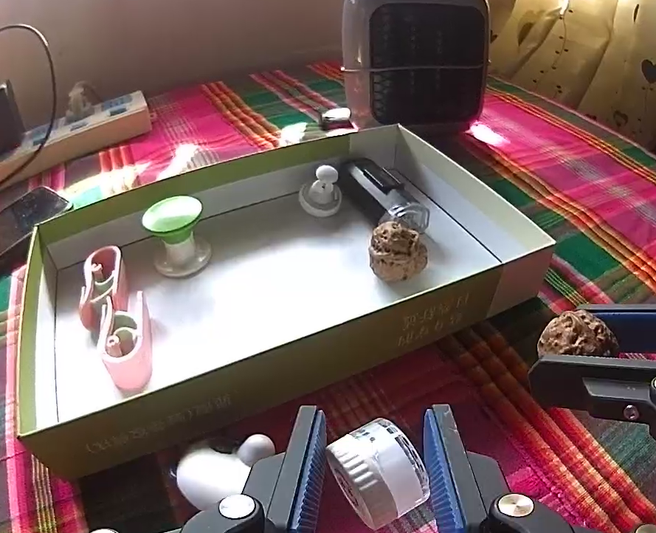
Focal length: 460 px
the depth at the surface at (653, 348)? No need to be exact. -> Along the camera's viewing axis, the surface at (653, 348) is 132 mm out.
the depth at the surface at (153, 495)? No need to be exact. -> Along the camera's viewing axis, the surface at (153, 495) is 147 mm out.
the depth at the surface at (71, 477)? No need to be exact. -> Along the camera's viewing axis, the surface at (71, 477) is 143 mm out.
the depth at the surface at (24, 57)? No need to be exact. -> Along the camera's viewing axis, the surface at (24, 57) is 424 mm out.
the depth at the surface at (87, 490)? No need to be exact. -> Along the camera's viewing axis, the surface at (87, 490) is 146 mm out.
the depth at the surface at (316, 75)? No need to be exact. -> Along the camera's viewing axis, the surface at (316, 75) is 520 mm out.
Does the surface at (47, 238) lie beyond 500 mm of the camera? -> No
